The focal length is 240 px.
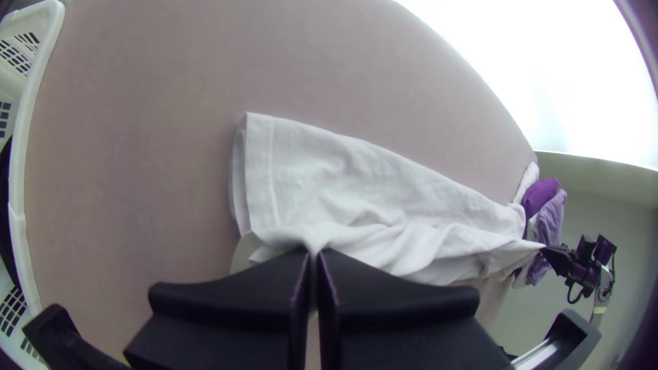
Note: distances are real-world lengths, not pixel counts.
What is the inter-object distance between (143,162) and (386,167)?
22.3 cm

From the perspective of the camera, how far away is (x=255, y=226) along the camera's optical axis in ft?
0.536

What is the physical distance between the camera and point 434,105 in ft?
0.894

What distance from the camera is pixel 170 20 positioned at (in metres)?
0.139

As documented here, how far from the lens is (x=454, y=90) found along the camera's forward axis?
0.956ft

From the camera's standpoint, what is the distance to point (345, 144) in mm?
200

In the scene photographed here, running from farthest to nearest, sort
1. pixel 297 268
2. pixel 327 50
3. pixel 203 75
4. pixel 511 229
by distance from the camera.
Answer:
pixel 511 229, pixel 327 50, pixel 203 75, pixel 297 268

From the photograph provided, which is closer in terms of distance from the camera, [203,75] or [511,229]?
[203,75]

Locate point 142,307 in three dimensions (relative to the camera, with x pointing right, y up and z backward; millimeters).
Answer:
(-161, -112, -161)

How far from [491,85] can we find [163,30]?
56.0 cm

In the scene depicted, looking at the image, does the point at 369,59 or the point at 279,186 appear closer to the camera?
the point at 279,186

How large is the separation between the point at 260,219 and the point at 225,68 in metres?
0.128

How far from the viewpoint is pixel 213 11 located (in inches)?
6.04

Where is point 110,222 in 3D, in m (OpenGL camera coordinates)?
(-0.171, -0.028, -0.144)

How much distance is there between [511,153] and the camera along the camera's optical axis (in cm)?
42.2

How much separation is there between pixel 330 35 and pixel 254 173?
0.159m

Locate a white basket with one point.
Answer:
(19, 165)

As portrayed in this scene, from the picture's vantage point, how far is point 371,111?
232 mm
